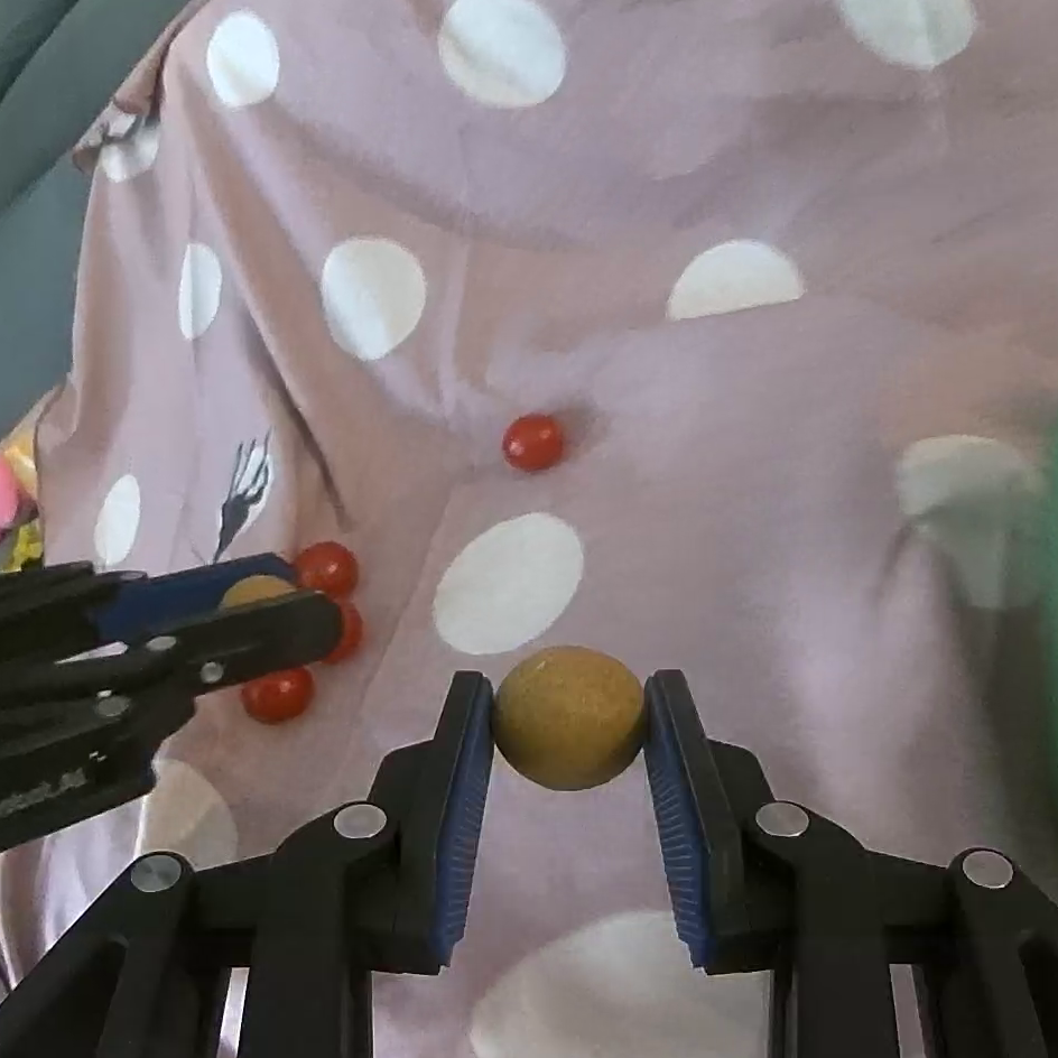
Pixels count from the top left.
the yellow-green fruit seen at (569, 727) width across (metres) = 0.025
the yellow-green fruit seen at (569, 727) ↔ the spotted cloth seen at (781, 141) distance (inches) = 11.7
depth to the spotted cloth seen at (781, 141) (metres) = 0.288
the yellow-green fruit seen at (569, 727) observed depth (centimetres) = 10.6
